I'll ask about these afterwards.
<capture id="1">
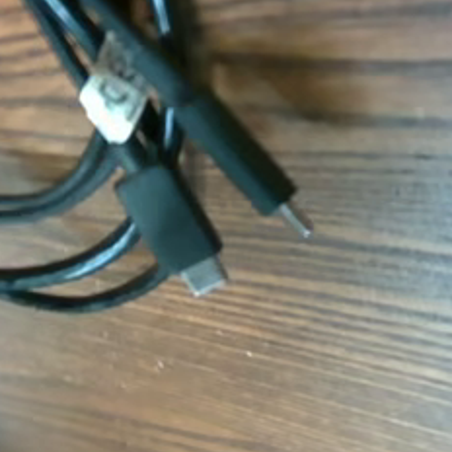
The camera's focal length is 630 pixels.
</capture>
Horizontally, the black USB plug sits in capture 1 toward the left.
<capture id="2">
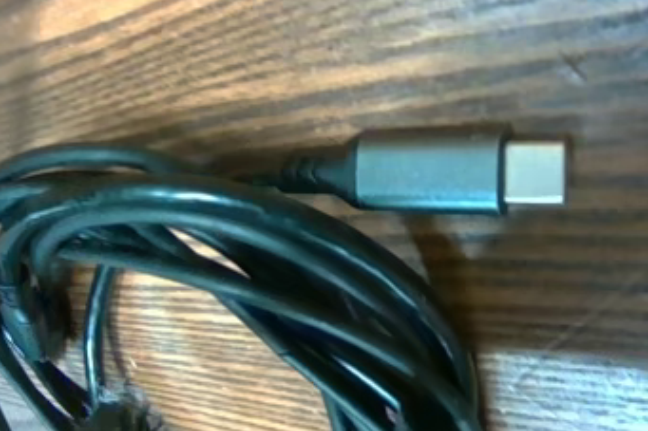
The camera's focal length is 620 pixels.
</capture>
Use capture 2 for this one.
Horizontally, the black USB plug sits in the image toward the right.
